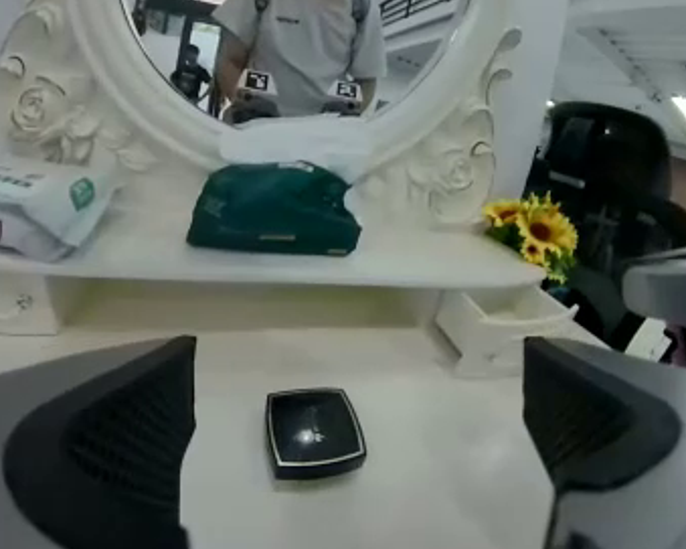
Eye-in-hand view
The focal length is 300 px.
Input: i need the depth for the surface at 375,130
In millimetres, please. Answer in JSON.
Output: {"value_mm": 321}
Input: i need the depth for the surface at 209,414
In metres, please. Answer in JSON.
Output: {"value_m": 0.23}
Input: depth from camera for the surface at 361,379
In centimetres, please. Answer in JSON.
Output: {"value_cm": 30}
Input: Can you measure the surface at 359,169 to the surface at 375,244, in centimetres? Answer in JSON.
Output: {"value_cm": 10}
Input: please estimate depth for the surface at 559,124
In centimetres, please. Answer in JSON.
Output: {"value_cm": 51}
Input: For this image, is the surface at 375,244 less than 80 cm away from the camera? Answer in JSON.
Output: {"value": true}
